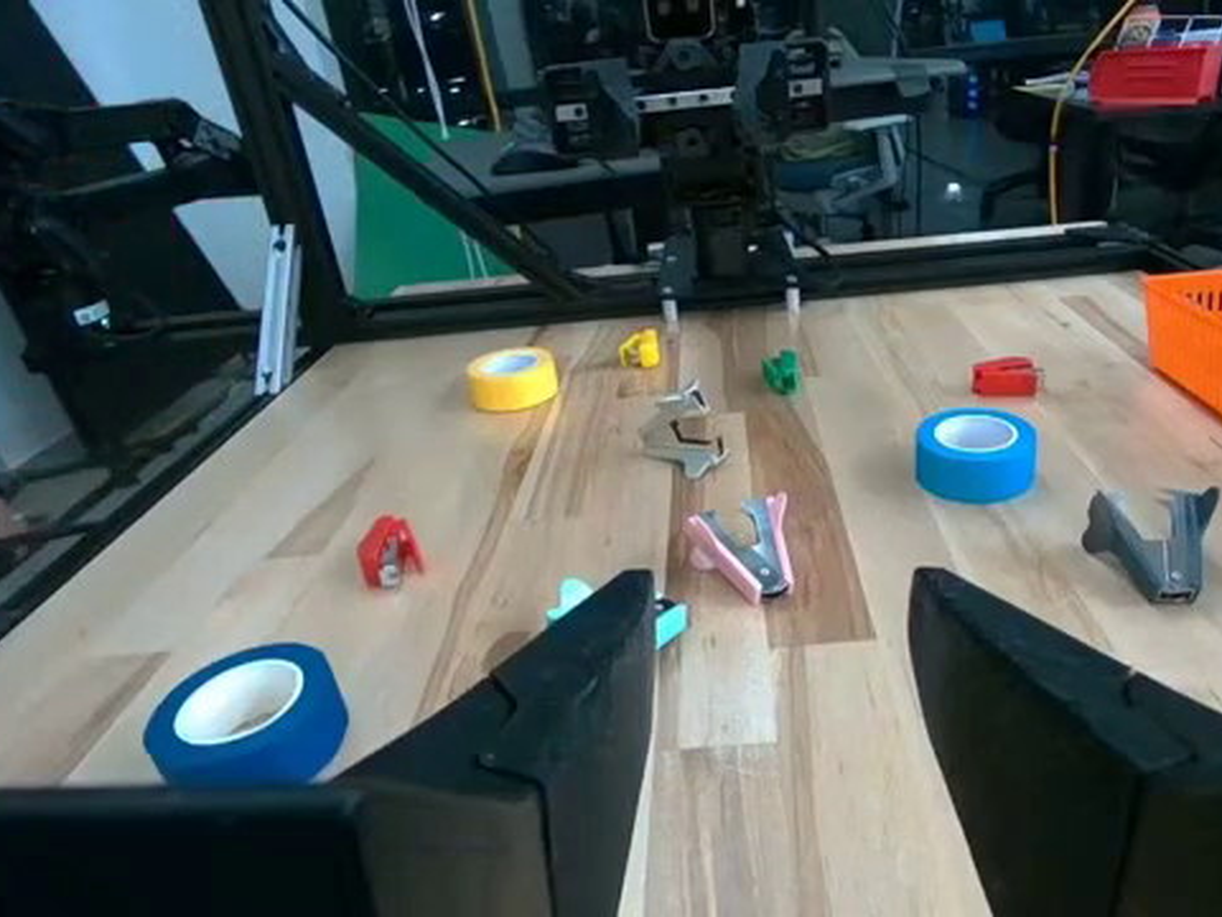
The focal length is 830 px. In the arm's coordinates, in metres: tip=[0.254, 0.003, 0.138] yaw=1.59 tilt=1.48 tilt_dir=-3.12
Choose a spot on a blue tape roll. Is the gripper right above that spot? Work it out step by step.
Blue tape roll: at (250, 724)
Going straight down, the gripper lands: below the image
Offset right in the image ≈ -0.193 m
Offset up in the image ≈ 0.135 m
Image right, in the arm's axes = (cos(yaw), sin(yaw)) = (cos(1.59), sin(1.59)) = (-0.019, 1.000)
Image up, in the arm's axes = (-sin(yaw), cos(yaw)) = (-1.000, -0.019)
Move = offset right × image right + offset up × image up = -0.193 × (-0.019, 1.000) + 0.135 × (-1.000, -0.019) = (-0.131, -0.196) m
Goal = tip + move = (0.254, 0.003) + (-0.131, -0.196) = (0.123, -0.193) m
Distance to move = √((-0.131)² + (-0.196)²) = 0.236 m
Lined up (within 0.02 m)? 0.236 ≥ 0.02, so no
